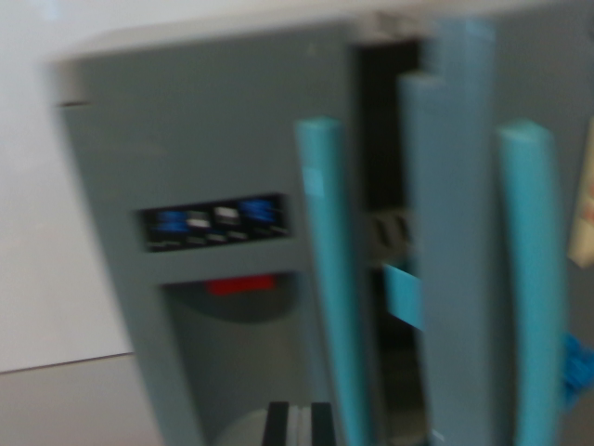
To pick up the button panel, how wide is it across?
around 28 millimeters
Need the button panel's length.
around 85 millimeters
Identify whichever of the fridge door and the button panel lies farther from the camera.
the button panel
